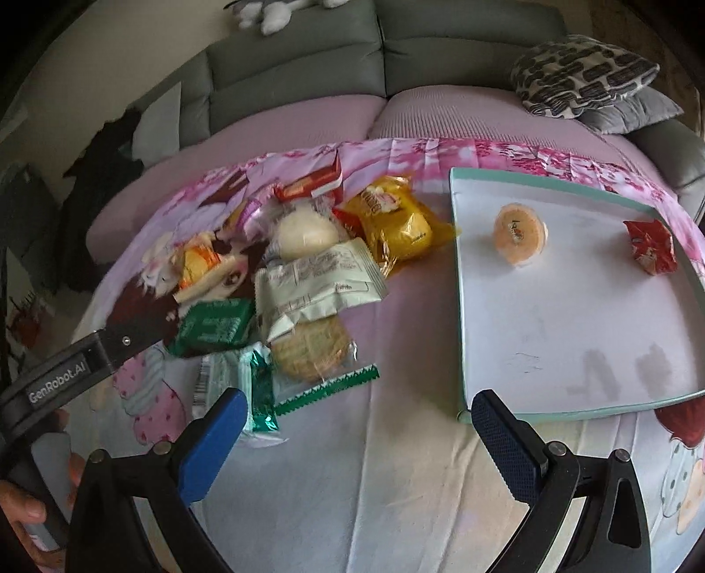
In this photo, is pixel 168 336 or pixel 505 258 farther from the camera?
pixel 168 336

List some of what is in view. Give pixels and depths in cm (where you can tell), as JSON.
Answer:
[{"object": "round cracker pack", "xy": [315, 348], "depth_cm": 16.2}, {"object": "green box", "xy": [216, 326], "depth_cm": 18.2}, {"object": "white packet", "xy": [317, 282], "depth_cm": 16.3}, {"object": "yellow bag", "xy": [397, 221], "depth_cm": 18.1}, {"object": "red wrapped snack", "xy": [652, 247]}, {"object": "orange jelly cup", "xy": [520, 234], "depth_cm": 16.9}]

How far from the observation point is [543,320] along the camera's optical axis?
0.156 m

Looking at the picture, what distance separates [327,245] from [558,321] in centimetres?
18.0

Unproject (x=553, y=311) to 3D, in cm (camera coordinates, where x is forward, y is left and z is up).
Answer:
(15.8, -14.0, 0.0)

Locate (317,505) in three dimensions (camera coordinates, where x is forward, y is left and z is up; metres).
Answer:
(0.122, 0.023, -0.109)

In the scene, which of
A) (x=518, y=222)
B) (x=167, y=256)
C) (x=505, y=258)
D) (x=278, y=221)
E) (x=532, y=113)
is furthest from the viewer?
(x=532, y=113)

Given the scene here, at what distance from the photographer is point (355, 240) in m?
0.202

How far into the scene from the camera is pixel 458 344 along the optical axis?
0.164 meters

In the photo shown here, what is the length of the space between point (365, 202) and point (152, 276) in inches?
11.22

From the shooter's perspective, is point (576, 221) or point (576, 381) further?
point (576, 221)

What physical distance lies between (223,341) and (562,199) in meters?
0.345

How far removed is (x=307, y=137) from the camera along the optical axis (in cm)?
47.9

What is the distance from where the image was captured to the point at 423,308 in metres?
0.183

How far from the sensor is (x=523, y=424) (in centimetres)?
7.4

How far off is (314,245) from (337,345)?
0.081 metres

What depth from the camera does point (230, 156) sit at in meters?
0.524

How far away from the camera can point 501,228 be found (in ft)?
0.597
